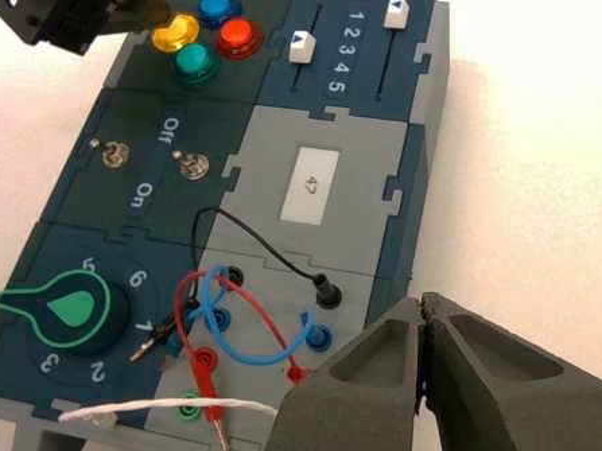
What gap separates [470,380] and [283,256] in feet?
0.78

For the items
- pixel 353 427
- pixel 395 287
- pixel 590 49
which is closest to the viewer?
pixel 353 427

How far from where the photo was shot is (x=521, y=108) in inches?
16.63

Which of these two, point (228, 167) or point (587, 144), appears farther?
point (587, 144)

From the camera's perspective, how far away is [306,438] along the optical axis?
2.86 inches

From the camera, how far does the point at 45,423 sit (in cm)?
31.9

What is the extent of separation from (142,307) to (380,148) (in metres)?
0.16

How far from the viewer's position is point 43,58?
1.811ft

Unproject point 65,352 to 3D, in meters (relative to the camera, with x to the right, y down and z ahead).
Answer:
(-0.124, 0.068, 0.330)

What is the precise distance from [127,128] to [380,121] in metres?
0.16

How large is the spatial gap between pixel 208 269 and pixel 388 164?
0.389 ft

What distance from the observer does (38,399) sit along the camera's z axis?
0.33 m

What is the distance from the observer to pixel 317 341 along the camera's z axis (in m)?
0.30

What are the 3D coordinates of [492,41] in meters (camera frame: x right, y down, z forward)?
(0.158, -0.153, 0.453)

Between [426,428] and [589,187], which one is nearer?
[426,428]

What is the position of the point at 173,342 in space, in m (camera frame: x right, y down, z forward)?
(-0.066, 0.062, 0.318)

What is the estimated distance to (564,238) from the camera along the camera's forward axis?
0.38m

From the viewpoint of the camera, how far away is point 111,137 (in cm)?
38.6

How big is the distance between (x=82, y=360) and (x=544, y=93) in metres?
0.36

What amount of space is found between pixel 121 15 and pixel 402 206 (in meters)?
0.20

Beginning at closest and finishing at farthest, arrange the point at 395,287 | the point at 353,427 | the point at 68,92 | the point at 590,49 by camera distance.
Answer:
the point at 353,427 → the point at 395,287 → the point at 590,49 → the point at 68,92

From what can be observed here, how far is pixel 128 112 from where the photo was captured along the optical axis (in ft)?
1.28
